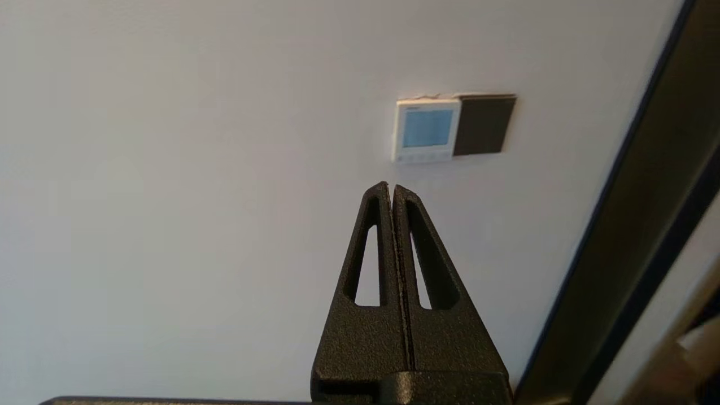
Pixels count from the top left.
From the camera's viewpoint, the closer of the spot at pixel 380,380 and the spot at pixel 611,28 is the spot at pixel 380,380.
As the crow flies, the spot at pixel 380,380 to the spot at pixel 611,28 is fifty-six centimetres.
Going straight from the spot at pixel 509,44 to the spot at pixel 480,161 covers sixteen centimetres.
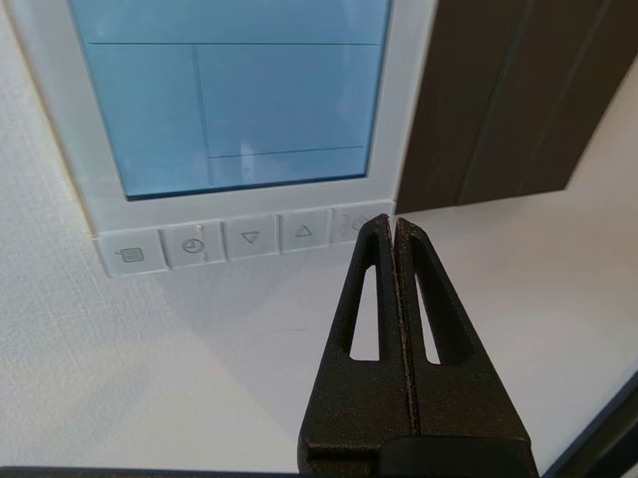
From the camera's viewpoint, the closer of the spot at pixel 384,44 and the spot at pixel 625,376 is the spot at pixel 384,44.
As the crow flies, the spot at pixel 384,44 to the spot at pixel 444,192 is six centimetres.
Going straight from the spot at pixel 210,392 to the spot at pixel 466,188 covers fifteen centimetres.
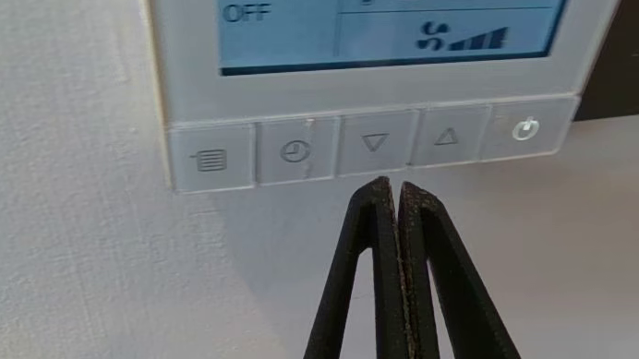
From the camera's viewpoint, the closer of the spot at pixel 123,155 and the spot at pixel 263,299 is the spot at pixel 123,155.
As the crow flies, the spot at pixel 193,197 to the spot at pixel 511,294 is twelve centimetres.
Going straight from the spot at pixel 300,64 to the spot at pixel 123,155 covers five centimetres.
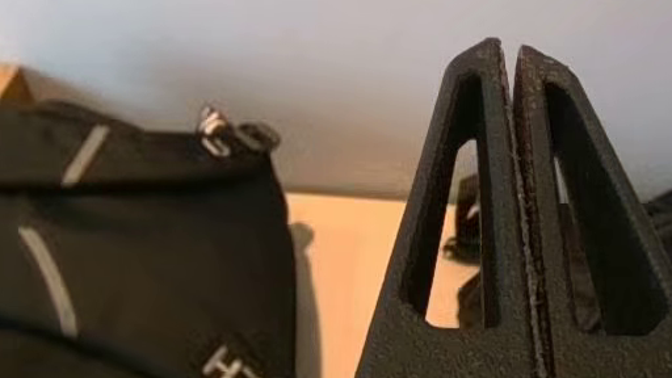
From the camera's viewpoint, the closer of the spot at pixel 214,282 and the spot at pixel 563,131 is the spot at pixel 563,131.
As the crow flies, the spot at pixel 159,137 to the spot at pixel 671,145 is forty-seven centimetres.
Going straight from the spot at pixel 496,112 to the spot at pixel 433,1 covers sixty-four centimetres.
